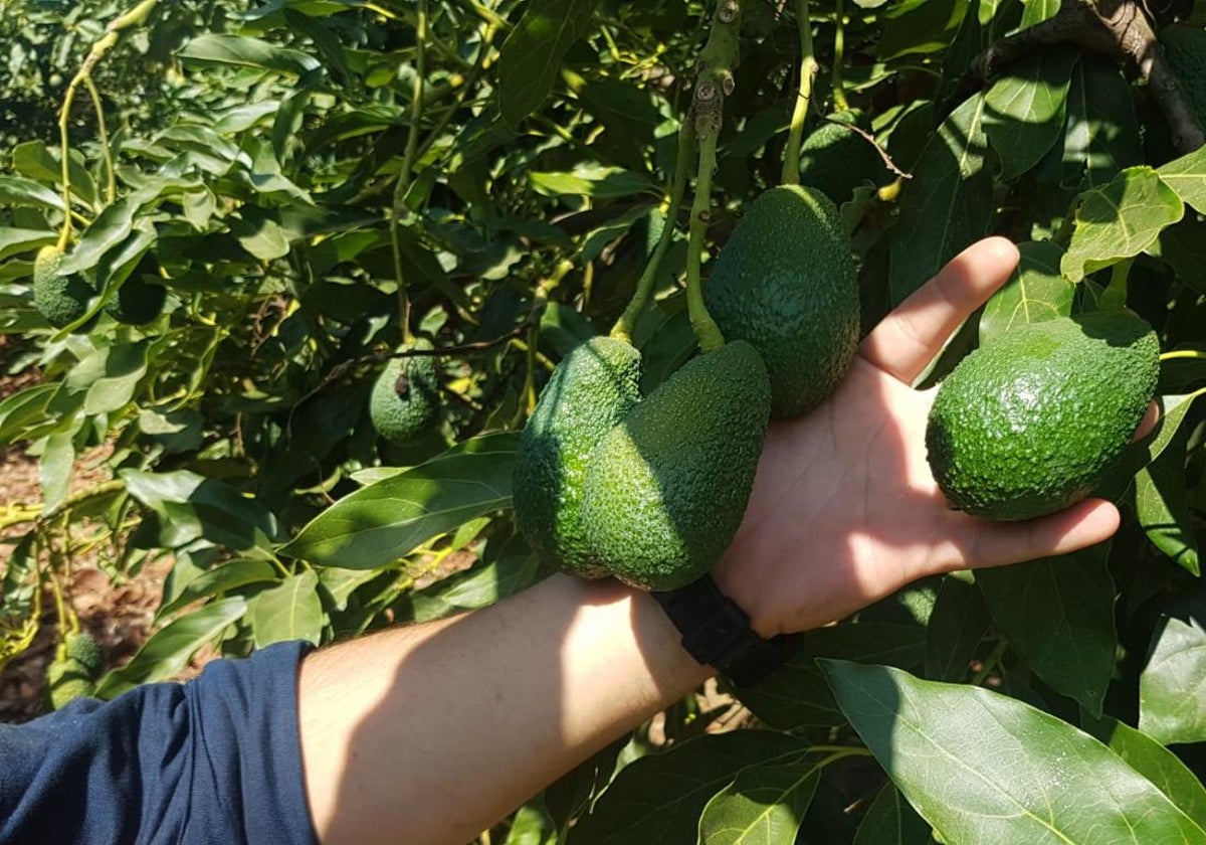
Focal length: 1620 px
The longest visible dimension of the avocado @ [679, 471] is 10 centimetres.
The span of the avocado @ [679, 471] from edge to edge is 6 centimetres.
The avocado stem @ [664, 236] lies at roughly 66 centimetres from the camera.
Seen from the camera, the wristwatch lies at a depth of 70 centimetres.
